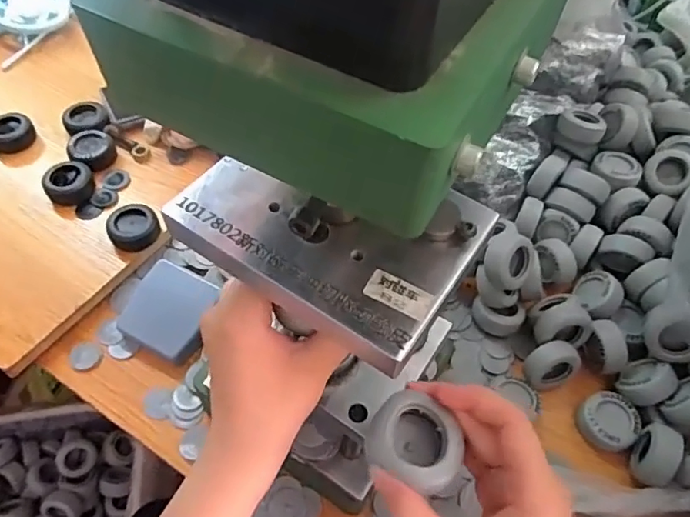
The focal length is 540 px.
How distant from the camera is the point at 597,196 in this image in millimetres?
533

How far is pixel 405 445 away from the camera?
27.8 centimetres

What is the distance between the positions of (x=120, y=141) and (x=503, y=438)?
0.49m

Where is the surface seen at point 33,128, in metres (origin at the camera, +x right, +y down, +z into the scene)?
(-0.332, -0.139, 0.572)

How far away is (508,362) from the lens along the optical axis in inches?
19.45

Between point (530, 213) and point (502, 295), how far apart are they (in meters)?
0.11

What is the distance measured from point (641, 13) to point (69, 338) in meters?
0.83

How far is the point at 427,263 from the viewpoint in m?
0.25

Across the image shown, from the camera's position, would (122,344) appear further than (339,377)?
Yes

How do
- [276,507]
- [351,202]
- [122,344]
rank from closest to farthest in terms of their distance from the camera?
[351,202] → [276,507] → [122,344]

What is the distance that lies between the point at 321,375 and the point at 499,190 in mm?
347

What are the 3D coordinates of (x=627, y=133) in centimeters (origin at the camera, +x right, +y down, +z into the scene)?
(29.4, -13.0, 55.8)

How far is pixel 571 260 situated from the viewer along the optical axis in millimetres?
513

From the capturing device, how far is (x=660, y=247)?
50.1 cm

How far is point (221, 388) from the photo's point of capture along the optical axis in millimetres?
267

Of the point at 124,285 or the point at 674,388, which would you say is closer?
the point at 674,388

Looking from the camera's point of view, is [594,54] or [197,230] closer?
[197,230]

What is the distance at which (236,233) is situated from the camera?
0.25 metres

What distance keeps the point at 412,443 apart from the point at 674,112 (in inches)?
20.53

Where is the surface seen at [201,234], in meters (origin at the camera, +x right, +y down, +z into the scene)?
(-0.066, -0.011, 0.248)

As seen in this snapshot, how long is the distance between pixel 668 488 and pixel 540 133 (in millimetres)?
358

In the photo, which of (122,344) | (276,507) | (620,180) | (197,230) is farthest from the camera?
(620,180)

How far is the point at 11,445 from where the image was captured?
0.69 m
